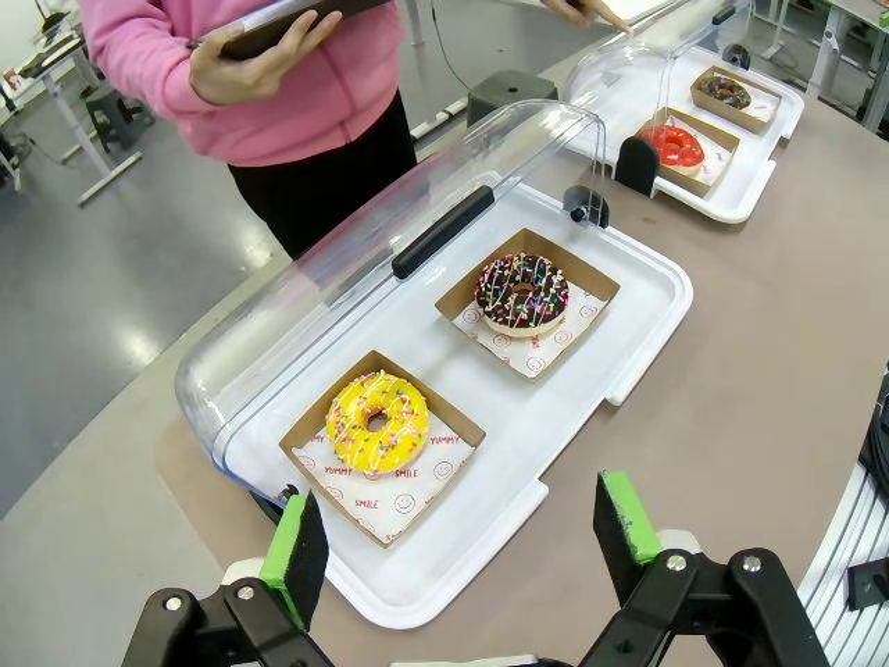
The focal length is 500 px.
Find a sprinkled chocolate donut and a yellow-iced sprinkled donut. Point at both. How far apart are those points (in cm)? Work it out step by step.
Sprinkled chocolate donut: pixel (520, 288), depth ≈ 48.8 cm
Yellow-iced sprinkled donut: pixel (386, 450), depth ≈ 42.2 cm
Difference in the image plane ≈ 19.1 cm
Depth difference = 48.8 - 42.2 = 6.6 cm
Straight-line distance = √(difference in the image plane² + depth difference²) = √(19.1² + 6.6²) = 20.2 cm
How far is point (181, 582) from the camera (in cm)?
119.8
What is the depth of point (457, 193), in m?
0.354
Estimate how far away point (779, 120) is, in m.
0.652
